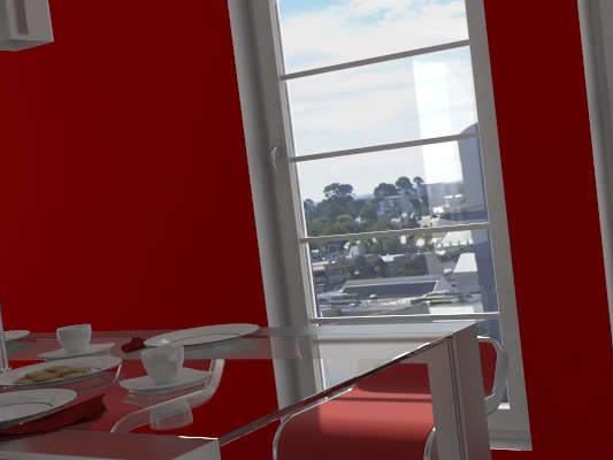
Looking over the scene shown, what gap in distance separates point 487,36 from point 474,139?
1.13ft

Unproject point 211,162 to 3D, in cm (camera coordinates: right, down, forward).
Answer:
(-37, -26, 393)

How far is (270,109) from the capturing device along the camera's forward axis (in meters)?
3.88

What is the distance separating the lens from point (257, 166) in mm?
3877

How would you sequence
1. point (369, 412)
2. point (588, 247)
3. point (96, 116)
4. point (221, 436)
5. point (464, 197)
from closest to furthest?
point (221, 436) < point (369, 412) < point (588, 247) < point (464, 197) < point (96, 116)

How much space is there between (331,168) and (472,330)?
6.94ft

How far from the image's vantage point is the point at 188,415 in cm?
127

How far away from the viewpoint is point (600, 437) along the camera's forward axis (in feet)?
10.5

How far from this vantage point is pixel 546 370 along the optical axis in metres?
3.28

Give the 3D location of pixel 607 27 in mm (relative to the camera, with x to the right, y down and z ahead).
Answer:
(930, -626, 3162)

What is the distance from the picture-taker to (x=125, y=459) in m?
1.09

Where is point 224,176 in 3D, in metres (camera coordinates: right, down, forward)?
(-0.31, -0.20, 3.90)

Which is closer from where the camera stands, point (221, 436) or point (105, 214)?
point (221, 436)

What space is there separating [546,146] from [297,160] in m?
1.02

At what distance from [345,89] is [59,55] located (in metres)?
1.34

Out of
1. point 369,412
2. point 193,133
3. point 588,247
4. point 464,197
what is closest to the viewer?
point 369,412

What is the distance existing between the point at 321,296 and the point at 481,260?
67 centimetres

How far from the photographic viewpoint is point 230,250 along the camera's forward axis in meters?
3.92

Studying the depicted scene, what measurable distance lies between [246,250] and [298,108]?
1.87 ft

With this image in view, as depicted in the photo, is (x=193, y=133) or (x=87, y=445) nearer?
(x=87, y=445)

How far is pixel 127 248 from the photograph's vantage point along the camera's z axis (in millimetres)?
4215

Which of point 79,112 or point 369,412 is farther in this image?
point 79,112

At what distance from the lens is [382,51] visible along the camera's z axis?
11.9ft
